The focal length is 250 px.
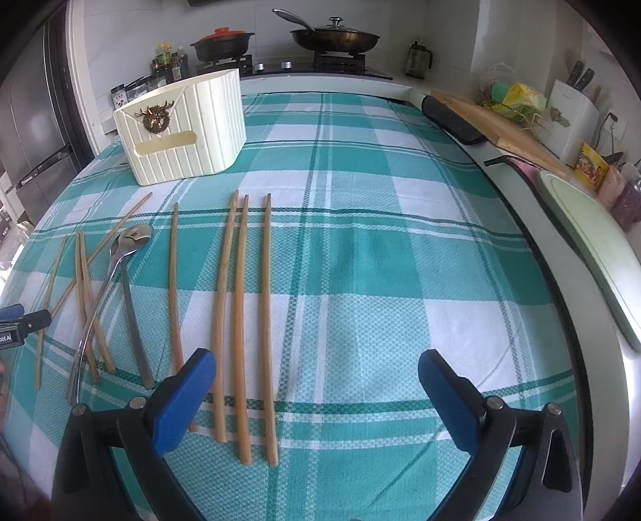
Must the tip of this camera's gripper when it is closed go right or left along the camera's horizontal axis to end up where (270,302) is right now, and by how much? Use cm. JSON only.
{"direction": "left", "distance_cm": 3.3}

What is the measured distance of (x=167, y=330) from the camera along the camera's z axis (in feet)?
0.511

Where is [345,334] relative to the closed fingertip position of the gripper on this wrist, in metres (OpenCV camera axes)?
(0.018, 0.001, 0.029)

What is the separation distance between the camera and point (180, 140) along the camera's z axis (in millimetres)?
229

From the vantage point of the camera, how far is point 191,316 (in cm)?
16.4

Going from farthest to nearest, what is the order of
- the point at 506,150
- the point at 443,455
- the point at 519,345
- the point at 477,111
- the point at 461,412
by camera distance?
the point at 477,111, the point at 506,150, the point at 519,345, the point at 443,455, the point at 461,412

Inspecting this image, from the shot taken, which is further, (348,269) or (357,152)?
(357,152)

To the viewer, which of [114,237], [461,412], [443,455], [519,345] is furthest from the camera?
[114,237]

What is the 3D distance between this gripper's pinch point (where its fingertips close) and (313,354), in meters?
0.026

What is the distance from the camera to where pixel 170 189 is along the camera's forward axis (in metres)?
0.263

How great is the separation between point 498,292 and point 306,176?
9.38 inches

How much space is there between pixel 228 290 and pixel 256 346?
0.051 m

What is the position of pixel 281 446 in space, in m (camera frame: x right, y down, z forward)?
(-0.020, 0.097, 0.116)

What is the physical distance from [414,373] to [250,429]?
0.108 metres

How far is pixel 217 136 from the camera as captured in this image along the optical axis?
24.1cm

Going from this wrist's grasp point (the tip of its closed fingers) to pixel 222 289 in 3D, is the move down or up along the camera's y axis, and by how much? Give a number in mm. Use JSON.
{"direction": "up", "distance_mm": 28}

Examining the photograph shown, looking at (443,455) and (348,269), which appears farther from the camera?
(348,269)

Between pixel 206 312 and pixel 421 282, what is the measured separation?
0.166 metres

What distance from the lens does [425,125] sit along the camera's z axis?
42.5 centimetres

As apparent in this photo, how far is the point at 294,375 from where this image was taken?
14.3cm

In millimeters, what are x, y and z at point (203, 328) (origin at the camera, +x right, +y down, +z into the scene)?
(-79, 36, 159)

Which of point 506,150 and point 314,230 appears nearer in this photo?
point 314,230

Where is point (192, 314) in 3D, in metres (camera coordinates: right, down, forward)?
(-0.091, 0.027, 0.165)

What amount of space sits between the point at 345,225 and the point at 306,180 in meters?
0.085

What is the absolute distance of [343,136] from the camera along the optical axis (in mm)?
346

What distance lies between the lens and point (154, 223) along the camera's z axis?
225 millimetres

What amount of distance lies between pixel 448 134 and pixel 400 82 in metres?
0.346
